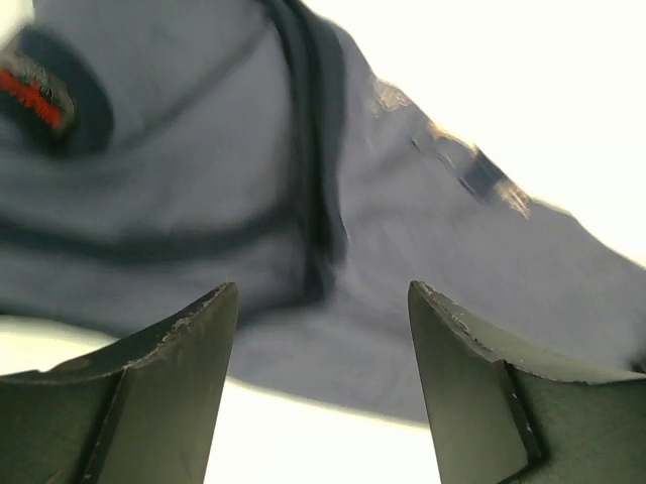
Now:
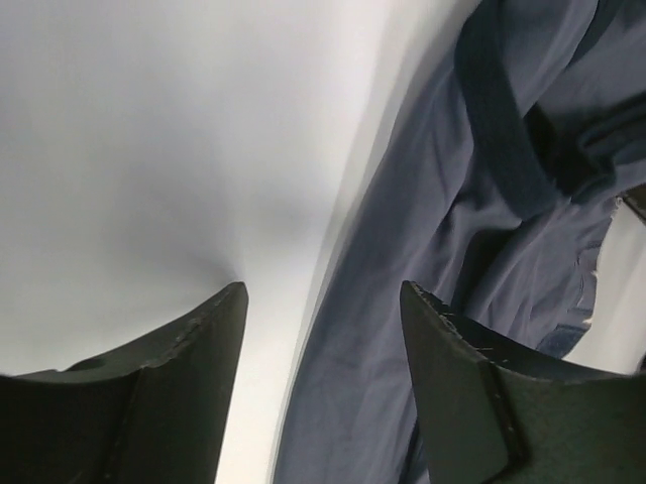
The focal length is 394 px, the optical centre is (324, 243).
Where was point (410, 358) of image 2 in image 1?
on the gripper
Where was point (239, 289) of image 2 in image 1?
on the gripper
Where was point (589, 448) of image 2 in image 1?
on the gripper
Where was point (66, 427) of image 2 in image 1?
on the gripper
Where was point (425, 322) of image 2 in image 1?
on the gripper
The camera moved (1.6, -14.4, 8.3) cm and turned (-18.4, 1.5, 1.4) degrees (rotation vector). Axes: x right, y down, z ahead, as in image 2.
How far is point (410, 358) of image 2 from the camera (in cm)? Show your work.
Same point in image 1: it moves with the camera, so can't triangulate
Depth by eye ≈ 13.1 cm
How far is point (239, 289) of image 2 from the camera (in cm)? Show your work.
Same point in image 1: it moves with the camera, so can't triangulate
Depth by eye ≈ 13.7 cm
